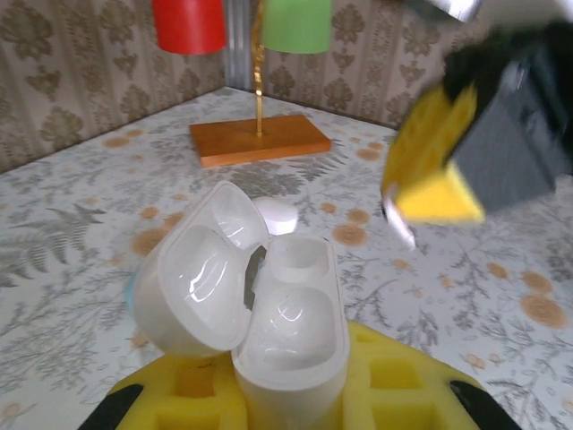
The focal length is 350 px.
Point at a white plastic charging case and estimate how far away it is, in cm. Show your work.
Pixel: (285, 336)
Edges: (158, 243), (347, 357)
Span in pixels = √((347 − 158)² + (357 − 243)²) = 221 px
Real span ≈ 3.8 cm
Depth = focal length × real span ÷ span in pixels = 350 × 3.8 ÷ 221 = 6.0 cm
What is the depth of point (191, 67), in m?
0.729
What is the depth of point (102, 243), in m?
0.373
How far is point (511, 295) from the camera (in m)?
0.349
